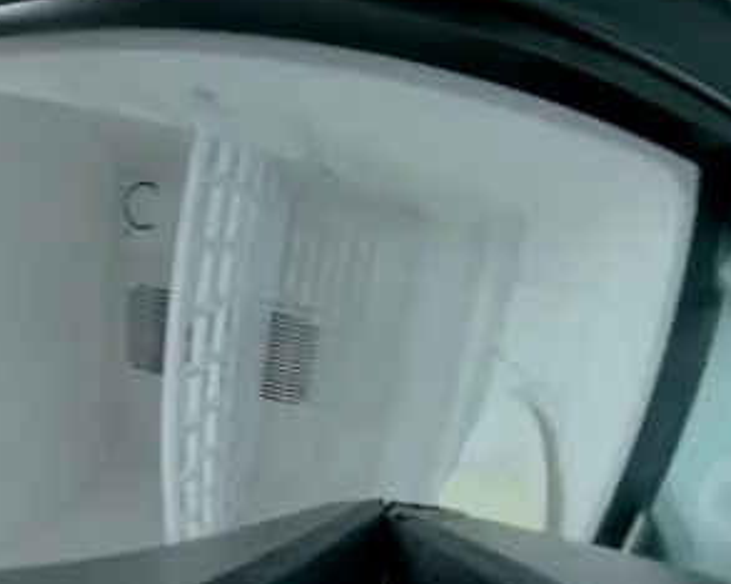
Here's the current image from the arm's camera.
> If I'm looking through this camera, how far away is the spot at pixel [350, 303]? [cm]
About 33.1 cm.
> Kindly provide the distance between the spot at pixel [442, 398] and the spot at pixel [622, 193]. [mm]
About 242 mm.
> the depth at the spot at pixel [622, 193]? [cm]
About 14.3 cm.
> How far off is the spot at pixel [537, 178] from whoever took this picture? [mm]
About 171 mm.
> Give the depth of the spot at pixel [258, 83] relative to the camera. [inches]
About 5.4 in.
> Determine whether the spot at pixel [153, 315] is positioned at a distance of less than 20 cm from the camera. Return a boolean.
False
